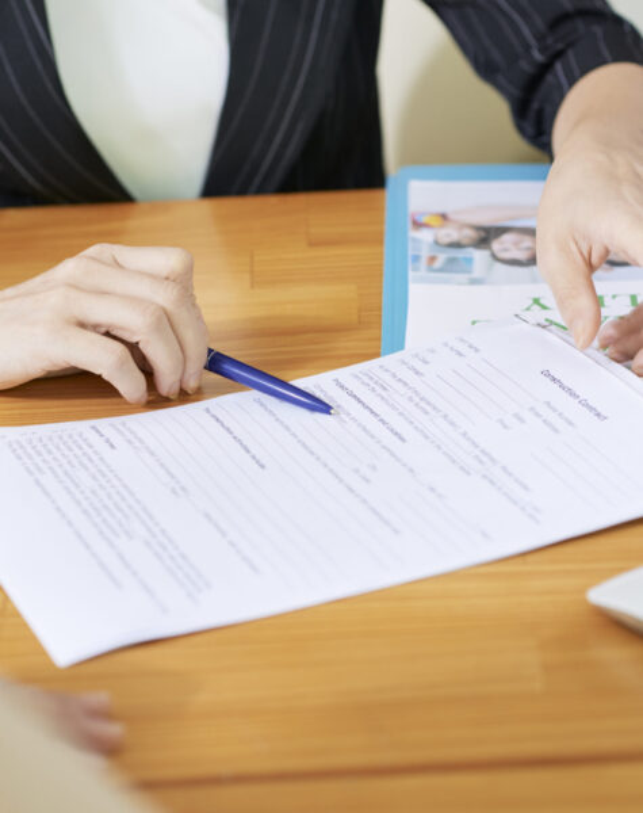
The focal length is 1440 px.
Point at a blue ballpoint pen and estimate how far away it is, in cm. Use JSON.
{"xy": [263, 382], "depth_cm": 94.1}
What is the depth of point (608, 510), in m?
0.826
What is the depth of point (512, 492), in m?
0.837
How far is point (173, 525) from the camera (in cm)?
82.3
